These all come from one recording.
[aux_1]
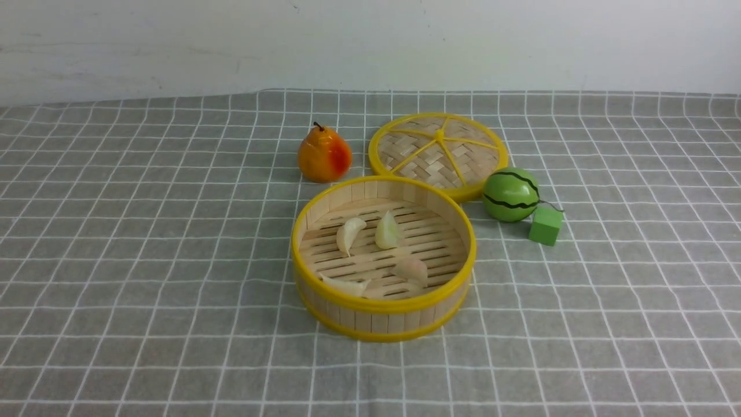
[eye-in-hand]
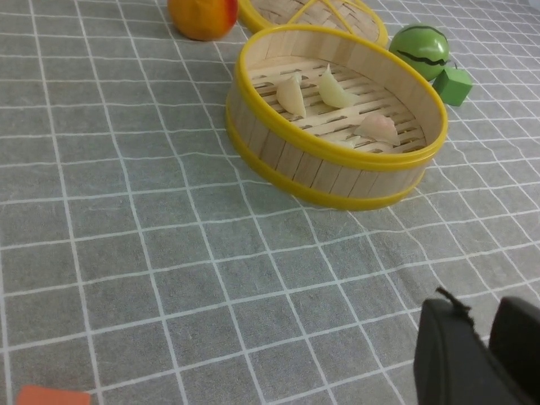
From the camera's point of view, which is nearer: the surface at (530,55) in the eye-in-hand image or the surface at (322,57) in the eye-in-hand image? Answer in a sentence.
The surface at (322,57) in the eye-in-hand image sits closer.

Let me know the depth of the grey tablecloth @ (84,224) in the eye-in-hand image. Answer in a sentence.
Its depth is about 39.1 cm.

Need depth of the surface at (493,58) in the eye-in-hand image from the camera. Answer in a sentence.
I'd estimate 84.9 cm.

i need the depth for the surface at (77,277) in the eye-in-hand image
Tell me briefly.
About 36.0 cm.

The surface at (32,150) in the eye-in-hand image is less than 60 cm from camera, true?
yes

